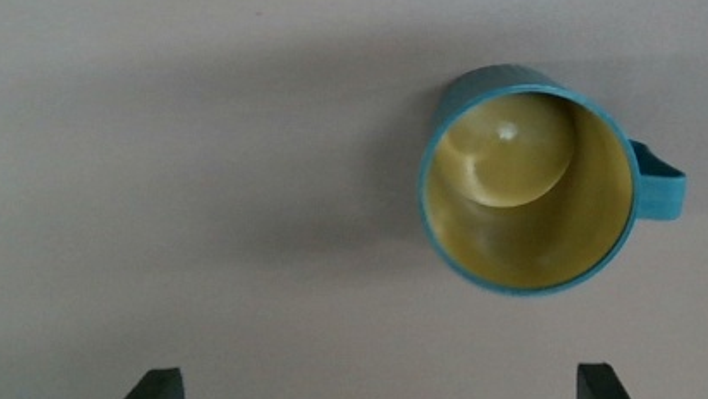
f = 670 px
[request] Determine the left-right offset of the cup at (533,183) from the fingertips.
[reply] Should be 0.068 m right.
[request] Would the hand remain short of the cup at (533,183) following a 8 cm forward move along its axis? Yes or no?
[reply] yes
